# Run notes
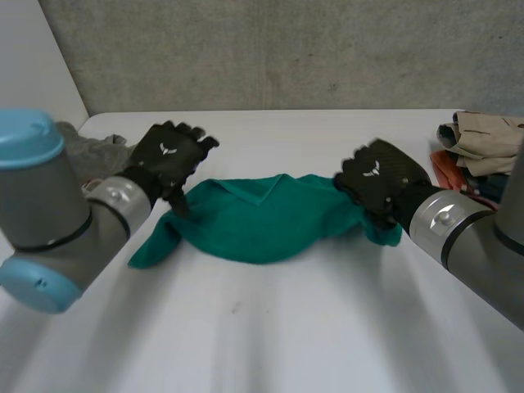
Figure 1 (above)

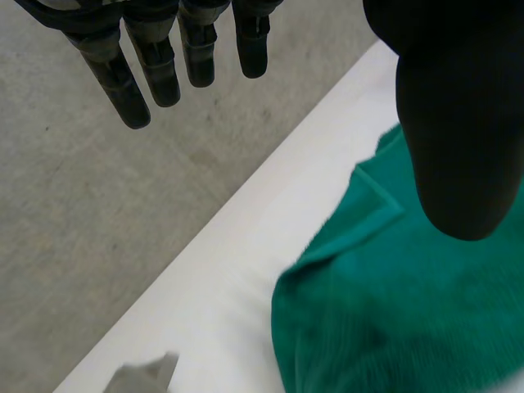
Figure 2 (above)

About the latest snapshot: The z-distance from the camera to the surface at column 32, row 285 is 20.5 in.
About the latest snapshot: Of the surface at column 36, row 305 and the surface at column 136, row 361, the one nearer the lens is the surface at column 136, row 361.
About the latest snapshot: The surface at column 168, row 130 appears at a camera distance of 24.6 in.
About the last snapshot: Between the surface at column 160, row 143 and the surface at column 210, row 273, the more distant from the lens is the surface at column 160, row 143.
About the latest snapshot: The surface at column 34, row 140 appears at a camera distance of 20.3 in.
